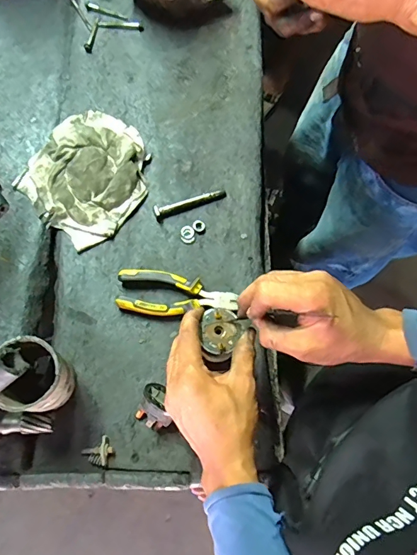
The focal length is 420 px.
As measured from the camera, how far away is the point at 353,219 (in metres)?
0.698

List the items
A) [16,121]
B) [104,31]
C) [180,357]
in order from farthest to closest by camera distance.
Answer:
[104,31]
[16,121]
[180,357]

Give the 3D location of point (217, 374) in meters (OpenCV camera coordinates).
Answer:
(0.008, 0.095, 0.409)

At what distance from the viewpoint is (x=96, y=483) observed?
447mm

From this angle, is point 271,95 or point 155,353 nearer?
point 155,353

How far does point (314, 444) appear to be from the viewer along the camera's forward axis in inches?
17.68

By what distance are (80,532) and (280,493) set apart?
1048mm

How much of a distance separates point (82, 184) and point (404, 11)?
38.6 centimetres

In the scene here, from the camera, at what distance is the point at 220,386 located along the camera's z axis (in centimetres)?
39.3

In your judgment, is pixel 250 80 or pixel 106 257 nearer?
pixel 106 257

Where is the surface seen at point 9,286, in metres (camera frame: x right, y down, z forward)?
(-0.249, 0.011, 0.508)

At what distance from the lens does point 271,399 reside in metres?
0.517

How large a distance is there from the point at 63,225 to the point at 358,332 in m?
0.374

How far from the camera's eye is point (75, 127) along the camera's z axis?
1.839 ft

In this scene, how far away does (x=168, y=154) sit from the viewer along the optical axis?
584 mm

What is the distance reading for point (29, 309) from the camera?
508mm

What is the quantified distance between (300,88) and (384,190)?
1191 millimetres

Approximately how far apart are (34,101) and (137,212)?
21.9 centimetres

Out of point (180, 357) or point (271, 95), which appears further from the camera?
point (271, 95)

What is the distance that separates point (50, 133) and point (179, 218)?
0.215 meters

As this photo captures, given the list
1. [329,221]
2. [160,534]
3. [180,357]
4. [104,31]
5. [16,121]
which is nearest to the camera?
[180,357]

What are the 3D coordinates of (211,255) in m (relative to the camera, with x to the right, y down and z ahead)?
(0.003, -0.030, 0.551)

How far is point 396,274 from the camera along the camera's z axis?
1.483 meters
